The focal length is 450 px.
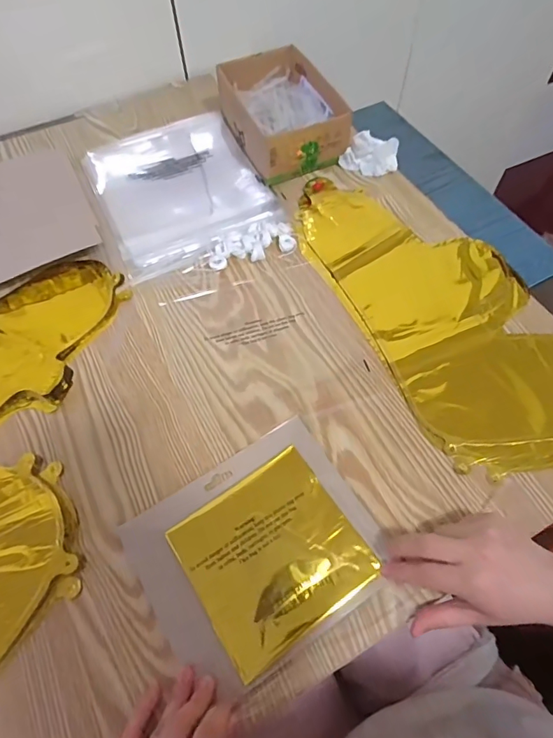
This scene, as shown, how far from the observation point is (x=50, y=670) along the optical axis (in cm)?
35.0

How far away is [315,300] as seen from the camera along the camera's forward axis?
52.0cm

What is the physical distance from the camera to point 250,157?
0.635 meters

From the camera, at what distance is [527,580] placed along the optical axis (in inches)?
13.32

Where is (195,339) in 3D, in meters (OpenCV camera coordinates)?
(-0.089, -0.033, 0.497)

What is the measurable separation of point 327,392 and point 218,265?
0.207 meters

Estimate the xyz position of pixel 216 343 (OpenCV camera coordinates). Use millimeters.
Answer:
(-66, -28, 494)

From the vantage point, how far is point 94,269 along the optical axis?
0.535 meters

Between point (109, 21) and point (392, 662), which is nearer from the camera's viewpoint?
point (392, 662)

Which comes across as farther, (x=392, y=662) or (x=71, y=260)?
(x=71, y=260)

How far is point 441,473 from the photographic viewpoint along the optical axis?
0.420m

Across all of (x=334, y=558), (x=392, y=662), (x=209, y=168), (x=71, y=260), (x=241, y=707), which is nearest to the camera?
(x=241, y=707)

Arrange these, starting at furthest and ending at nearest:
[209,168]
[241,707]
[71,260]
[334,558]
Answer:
[209,168], [71,260], [334,558], [241,707]

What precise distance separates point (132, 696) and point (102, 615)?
6.3 cm

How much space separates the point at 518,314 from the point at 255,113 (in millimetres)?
454

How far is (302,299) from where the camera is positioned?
52.3 centimetres

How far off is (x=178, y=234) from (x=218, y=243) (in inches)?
2.35

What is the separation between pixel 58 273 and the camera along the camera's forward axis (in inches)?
21.64

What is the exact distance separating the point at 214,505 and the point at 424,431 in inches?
8.34

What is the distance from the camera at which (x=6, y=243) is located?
57.0cm

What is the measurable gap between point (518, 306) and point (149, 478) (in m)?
0.438

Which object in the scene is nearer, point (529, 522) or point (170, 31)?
point (529, 522)

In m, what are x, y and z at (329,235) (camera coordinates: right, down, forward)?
(0.066, -0.167, 0.564)
